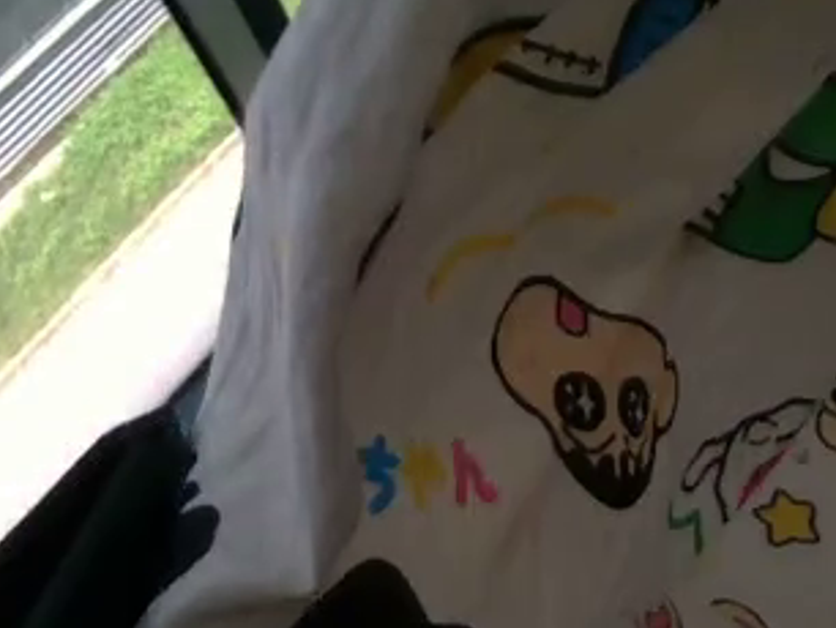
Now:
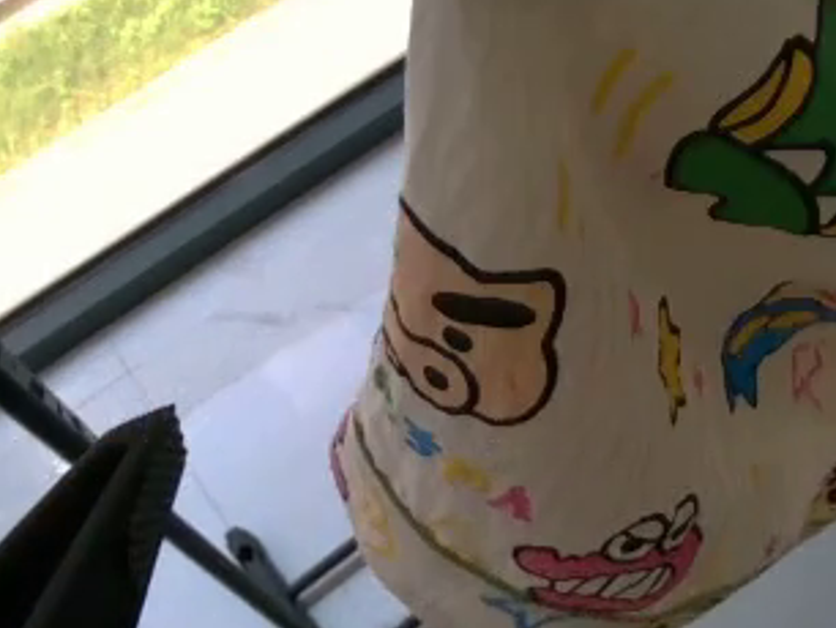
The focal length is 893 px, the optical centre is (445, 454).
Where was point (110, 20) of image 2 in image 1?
[2, 270]
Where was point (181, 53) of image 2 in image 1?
[77, 280]
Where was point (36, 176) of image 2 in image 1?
out of view
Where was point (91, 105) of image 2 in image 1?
[1, 352]
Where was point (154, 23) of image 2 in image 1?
[42, 262]
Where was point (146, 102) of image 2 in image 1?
[56, 335]
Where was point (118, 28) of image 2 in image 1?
[11, 275]
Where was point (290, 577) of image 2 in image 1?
out of view
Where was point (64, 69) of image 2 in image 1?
out of view
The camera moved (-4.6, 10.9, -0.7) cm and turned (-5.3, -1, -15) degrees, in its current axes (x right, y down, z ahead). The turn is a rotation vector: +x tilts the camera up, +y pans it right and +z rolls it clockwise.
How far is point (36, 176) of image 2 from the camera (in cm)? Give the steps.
In image 1: out of view, so can't triangulate
Estimated depth ≈ 171.0 cm
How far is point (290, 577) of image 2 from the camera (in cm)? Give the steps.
In image 1: out of view, so can't triangulate
Estimated depth ≈ 95.9 cm
